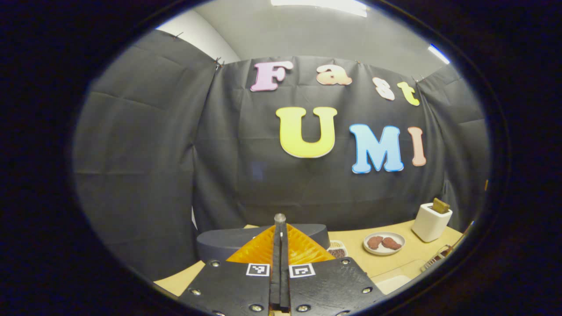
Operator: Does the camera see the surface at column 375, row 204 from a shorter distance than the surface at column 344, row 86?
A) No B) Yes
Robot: B
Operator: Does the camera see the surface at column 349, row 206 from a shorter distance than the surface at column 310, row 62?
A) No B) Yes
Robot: B
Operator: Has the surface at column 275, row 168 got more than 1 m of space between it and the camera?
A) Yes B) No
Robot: B
